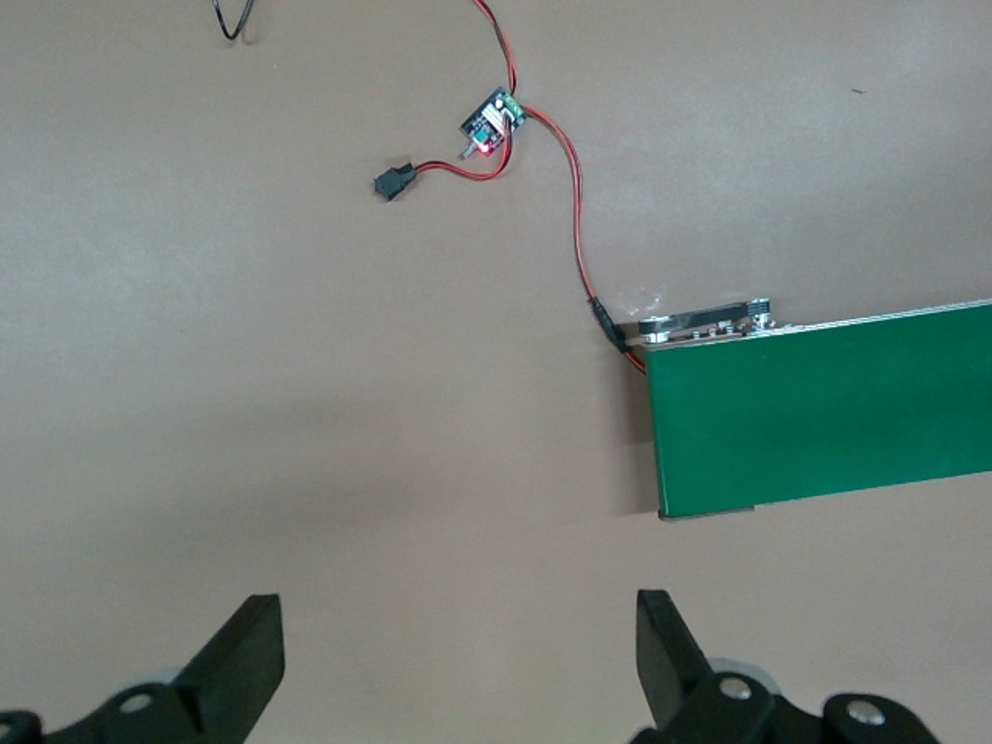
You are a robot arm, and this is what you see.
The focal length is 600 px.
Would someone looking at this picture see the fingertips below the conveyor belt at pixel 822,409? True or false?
true
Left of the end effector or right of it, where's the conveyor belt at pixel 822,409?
right
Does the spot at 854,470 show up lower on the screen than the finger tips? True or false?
false
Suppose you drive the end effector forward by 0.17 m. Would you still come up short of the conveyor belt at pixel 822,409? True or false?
true
